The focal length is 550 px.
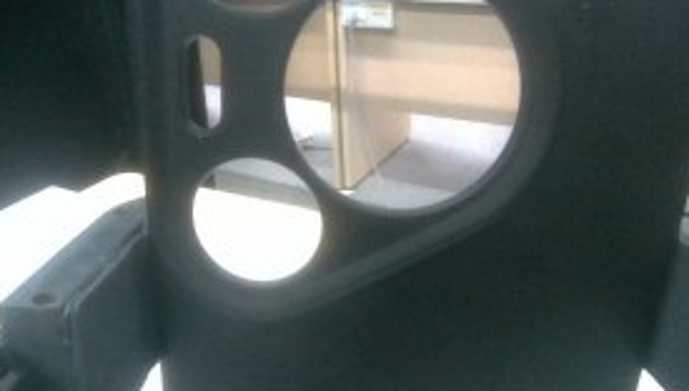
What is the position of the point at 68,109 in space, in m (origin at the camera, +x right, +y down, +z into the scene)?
(-0.744, -0.234, 1.459)

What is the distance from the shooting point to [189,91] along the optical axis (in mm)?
73

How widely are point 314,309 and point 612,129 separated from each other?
0.151 feet

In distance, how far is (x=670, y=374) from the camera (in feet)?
0.261

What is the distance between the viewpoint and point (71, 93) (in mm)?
1457

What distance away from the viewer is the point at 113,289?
7.2 cm

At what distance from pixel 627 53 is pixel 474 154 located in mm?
2176

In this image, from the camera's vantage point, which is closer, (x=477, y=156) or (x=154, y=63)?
(x=154, y=63)

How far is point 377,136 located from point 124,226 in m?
1.929

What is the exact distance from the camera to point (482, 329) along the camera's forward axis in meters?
0.078

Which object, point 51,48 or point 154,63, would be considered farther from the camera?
point 51,48

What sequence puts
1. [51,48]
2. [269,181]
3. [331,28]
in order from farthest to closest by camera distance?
[269,181]
[331,28]
[51,48]

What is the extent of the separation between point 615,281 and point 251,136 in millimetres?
54

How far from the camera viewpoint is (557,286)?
7.6 centimetres

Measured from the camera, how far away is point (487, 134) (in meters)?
2.342

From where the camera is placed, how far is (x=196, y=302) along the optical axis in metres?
0.078

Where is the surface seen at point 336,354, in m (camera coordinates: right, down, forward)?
(-0.001, 0.023, 0.079)

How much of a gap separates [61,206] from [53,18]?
1.045m

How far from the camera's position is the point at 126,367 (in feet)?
0.254

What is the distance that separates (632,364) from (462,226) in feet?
0.117

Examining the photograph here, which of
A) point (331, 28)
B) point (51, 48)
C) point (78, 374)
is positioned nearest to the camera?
point (78, 374)

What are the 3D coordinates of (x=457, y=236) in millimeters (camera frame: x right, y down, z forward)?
(15, 6, 73)

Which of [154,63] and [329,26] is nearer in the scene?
[154,63]
